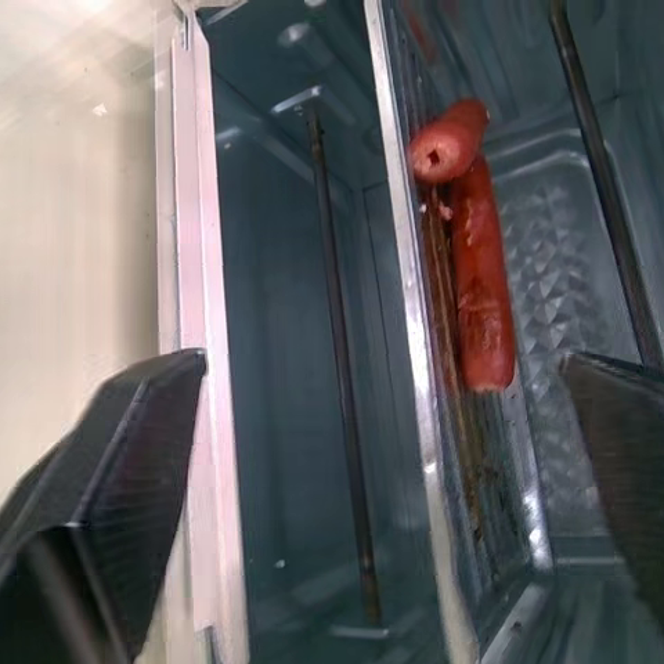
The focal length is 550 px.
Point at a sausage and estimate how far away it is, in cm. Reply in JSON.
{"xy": [477, 245], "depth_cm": 18.6}
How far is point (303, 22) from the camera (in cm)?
22.5
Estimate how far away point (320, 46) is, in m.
0.24
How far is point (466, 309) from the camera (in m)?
0.18
